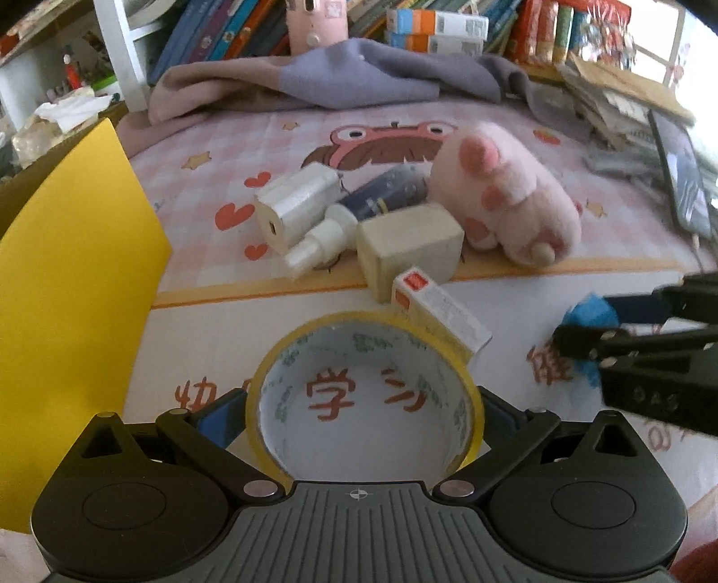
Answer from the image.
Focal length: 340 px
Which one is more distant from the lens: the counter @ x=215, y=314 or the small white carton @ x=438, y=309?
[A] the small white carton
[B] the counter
B

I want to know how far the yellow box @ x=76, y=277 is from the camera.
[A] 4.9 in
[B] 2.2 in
A

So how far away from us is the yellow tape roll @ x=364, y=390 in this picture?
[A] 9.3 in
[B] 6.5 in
B

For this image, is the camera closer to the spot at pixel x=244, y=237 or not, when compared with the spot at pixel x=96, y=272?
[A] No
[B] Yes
A

